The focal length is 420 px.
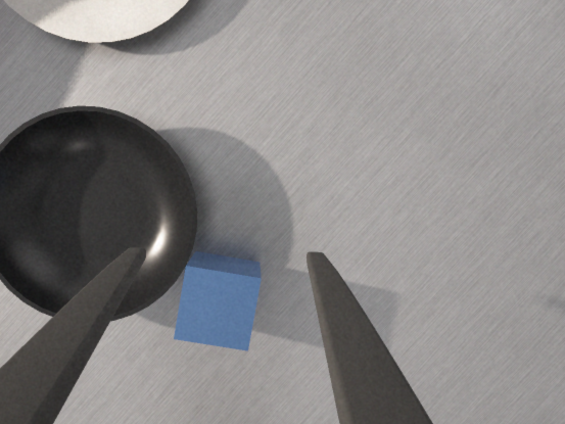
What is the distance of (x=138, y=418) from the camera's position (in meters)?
0.30

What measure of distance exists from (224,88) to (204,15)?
1.94 inches

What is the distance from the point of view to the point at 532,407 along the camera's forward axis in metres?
0.33

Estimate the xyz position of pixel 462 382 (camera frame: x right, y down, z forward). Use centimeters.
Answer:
(13.1, 12.5, 31.9)

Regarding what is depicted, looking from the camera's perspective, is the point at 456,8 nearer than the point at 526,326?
Yes

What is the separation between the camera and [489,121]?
0.30 meters

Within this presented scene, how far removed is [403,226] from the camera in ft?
1.00

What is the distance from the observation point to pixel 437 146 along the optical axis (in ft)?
0.99

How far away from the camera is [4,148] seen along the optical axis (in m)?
0.25

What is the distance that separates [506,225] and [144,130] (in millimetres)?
257

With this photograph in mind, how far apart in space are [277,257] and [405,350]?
0.12 metres

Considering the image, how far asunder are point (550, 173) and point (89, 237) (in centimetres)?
32.5

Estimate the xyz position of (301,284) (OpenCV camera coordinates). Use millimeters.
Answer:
(13, 51, 303)

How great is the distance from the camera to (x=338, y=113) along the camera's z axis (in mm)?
293

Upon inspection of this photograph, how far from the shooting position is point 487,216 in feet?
1.01

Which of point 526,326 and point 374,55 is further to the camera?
point 526,326
